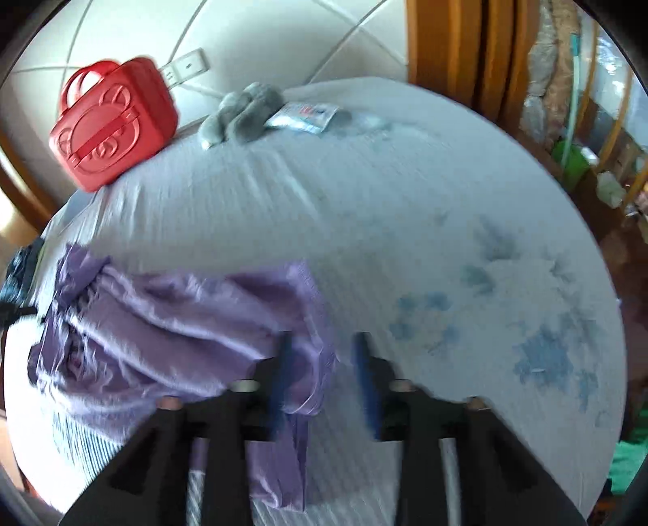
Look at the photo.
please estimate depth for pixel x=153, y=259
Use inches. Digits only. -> 10
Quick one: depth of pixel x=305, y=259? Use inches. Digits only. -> 9
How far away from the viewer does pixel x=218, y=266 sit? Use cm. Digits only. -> 23
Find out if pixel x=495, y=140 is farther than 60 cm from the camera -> no
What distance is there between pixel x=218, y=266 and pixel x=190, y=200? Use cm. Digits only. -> 13
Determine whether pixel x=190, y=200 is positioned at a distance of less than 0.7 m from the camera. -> yes
